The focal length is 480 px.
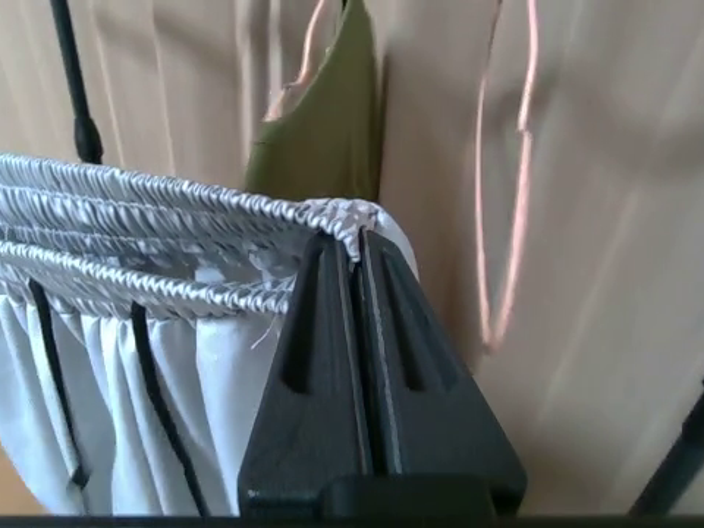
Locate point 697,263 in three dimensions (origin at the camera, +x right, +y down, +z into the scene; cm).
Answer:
(36.6, -0.1, 53.2)

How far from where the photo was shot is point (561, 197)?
55.2cm

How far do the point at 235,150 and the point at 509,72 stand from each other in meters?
0.385

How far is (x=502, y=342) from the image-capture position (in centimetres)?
69.4

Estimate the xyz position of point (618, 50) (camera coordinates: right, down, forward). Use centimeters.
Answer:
(24.8, -19.9, 46.1)

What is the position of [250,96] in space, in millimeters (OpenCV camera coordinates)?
(-138, -228, 639)

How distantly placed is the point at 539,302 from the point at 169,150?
0.592 meters

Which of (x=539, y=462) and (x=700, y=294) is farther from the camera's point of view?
(x=539, y=462)

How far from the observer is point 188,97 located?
0.654 metres

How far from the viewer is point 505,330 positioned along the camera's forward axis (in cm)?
68.1

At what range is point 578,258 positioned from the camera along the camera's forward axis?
58.1 centimetres

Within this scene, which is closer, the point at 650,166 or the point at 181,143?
the point at 650,166

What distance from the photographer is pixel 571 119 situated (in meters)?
0.507

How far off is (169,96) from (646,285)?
0.662 metres

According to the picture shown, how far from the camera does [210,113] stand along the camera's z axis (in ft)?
2.177

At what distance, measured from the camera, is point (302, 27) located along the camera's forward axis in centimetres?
56.6

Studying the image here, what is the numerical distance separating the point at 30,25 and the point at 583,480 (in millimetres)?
1094

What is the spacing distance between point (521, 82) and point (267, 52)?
30.6 centimetres

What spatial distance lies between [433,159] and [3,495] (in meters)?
1.128

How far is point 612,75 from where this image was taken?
0.474 meters
